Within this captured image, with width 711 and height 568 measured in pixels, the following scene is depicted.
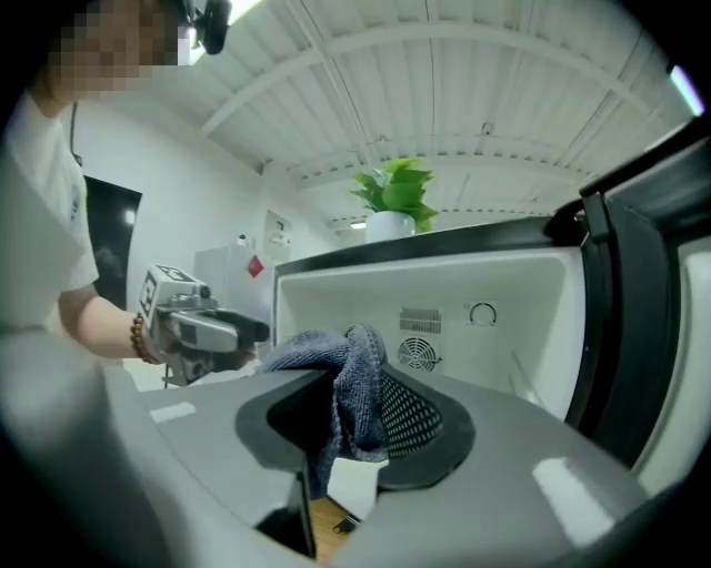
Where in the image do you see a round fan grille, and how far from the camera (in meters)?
(418,352), 0.314 meters

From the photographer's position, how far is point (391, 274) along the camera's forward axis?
159mm

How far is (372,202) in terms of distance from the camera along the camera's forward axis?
0.946 ft

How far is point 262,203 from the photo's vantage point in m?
1.827

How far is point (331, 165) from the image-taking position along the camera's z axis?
6.961 feet

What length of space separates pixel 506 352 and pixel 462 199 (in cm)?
335.9

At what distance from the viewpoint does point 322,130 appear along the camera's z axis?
149.3 cm

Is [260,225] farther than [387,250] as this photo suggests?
Yes

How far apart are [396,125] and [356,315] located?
6.698ft

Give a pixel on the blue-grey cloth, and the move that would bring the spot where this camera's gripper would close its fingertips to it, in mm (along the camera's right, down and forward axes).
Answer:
[347, 383], offset (0, 4, -23)

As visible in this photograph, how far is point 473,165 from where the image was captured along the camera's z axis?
162.1 cm

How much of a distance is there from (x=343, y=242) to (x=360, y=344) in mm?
3838

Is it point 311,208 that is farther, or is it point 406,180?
point 311,208

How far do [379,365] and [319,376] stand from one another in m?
0.035

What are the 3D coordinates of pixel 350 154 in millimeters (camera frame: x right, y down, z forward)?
(-117, -1645, 1902)

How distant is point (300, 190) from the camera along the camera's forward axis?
240.5 centimetres

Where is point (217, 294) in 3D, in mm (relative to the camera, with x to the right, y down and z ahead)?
(-1090, 113, 1059)

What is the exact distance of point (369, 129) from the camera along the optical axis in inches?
58.17

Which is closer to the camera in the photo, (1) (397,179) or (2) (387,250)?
(2) (387,250)
